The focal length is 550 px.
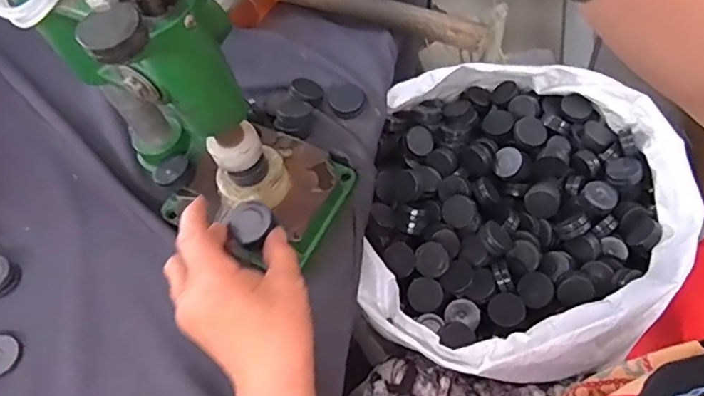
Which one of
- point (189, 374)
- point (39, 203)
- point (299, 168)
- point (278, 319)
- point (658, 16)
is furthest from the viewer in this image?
point (39, 203)

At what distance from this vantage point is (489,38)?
2.806 feet

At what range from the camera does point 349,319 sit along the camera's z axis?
469 millimetres

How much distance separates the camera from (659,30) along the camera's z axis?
10.95 inches

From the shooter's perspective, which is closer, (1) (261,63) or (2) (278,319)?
(2) (278,319)

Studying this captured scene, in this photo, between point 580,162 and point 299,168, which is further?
point 580,162

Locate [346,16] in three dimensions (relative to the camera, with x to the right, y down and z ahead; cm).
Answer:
(-0.4, -20.1, 60.3)

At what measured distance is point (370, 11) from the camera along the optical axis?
0.59 m

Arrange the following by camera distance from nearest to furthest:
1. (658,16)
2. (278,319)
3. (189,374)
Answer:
1. (658,16)
2. (278,319)
3. (189,374)

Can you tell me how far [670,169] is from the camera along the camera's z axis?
1.642 ft

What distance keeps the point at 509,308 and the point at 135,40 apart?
37.1 centimetres

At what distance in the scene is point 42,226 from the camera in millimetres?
531

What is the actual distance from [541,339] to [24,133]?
53.4 cm

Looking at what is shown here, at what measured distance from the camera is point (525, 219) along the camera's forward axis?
0.55m

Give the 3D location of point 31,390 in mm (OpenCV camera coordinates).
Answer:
(-248, 150, 453)

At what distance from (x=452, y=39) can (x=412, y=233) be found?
20.9 cm

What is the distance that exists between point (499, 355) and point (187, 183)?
30.4cm

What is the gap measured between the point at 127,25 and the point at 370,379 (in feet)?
1.12

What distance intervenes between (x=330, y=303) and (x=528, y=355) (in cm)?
16.7

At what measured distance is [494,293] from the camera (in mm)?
499

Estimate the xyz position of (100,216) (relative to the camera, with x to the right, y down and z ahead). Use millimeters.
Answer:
(-232, 17, 531)

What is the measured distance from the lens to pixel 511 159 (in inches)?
21.98

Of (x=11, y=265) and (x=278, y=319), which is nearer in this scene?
(x=278, y=319)
